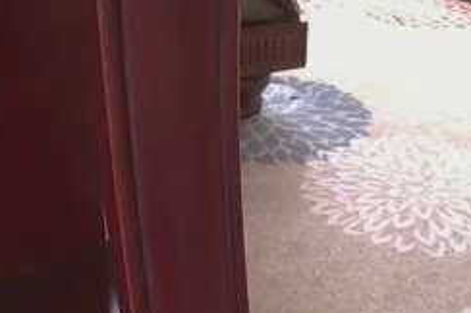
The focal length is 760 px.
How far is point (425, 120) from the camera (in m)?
1.247
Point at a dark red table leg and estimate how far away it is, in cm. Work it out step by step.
Position in the image: (166, 128)
Endpoints: (107, 118), (239, 115)
Size in pixels = sqrt((239 - 107)^2 + (118 - 115)^2) = 132 px
Actual size ≈ 6.2 cm
Depth = focal length * actual size / size in pixels = 760 * 6.2 / 132 = 35.7 cm
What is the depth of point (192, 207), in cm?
37.7
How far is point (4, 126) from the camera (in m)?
0.706
